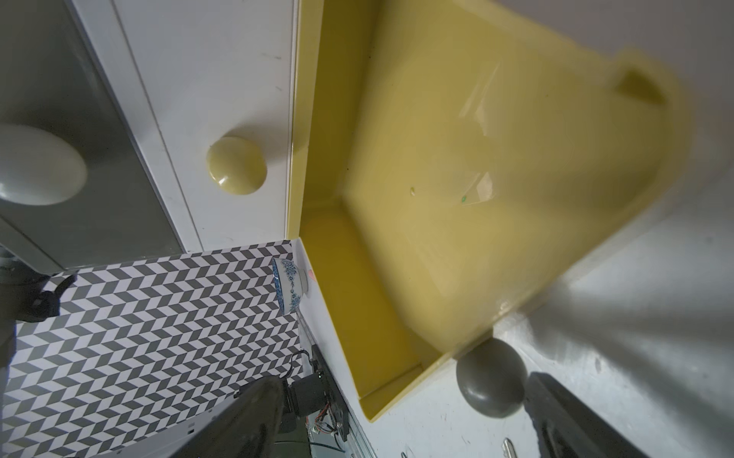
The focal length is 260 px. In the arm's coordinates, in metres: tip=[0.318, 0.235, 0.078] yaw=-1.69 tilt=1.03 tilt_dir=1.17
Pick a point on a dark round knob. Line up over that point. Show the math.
Dark round knob: pixel (490, 369)
Spot straight below the gripper: (492, 330)
Error right in the image ≈ 0.018 m
Error up in the image ≈ 0.003 m
Image right, in the arm's axes = (cos(yaw), sin(yaw)) = (cos(-1.69), sin(-1.69)) = (-0.119, -0.993)
Image up, in the arm's axes = (-sin(yaw), cos(yaw)) = (0.993, -0.119)
Move = error right · image right + error up · image up = 0.018 · (-0.119, -0.993) + 0.003 · (0.993, -0.119) = (0.001, -0.018) m
New position = tip + move = (0.318, 0.235) + (0.001, -0.018) = (0.319, 0.217) m
Distance to move = √(0.001² + (-0.018)²) = 0.018 m
Lined up before the move (within 0.02 m)? 0.018 < 0.02, so yes
